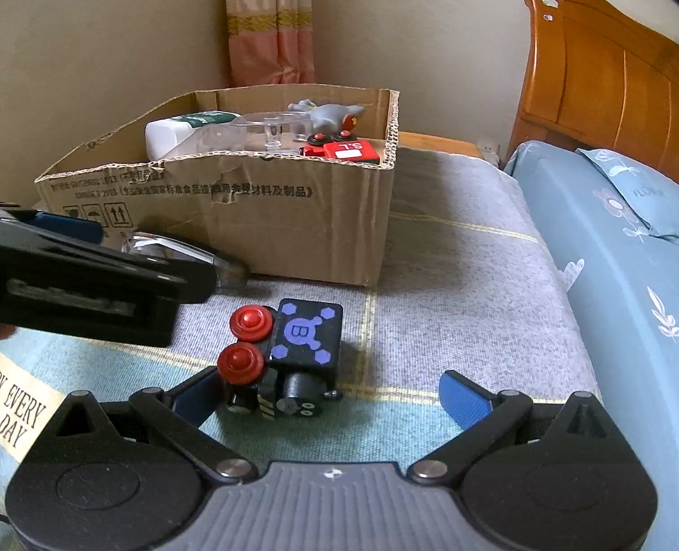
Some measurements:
Q: I want the one farther from the camera, the grey checked blanket at <456, 274> or the black toy train at <291, 359>.
A: grey checked blanket
Q: depth of point <285, 223>
I need it in centimeters. Leave out the unit.
A: 16
Q: Point <383, 176> and point <102, 93>: which one is nearer to the camera?
A: point <383, 176>
Q: What's the length of the vector from the grey checked blanket at <456, 274> to the black toy train at <291, 359>? I need it in centimeters. Leave out the unit.
A: 13
Q: How far is point <169, 544> from me, looking through this camera? I need it in centimeters. Leave out the unit.
A: 3
Q: Camera distance of point <463, 486>? I need it in centimeters. Leave out the unit.
A: 5
Q: Let me know whether point <309, 27> is farther from the camera than 40 cm.
A: Yes.
Q: From the camera, how far is point <414, 502>? I need it in centimeters. Leave out the unit.
A: 5
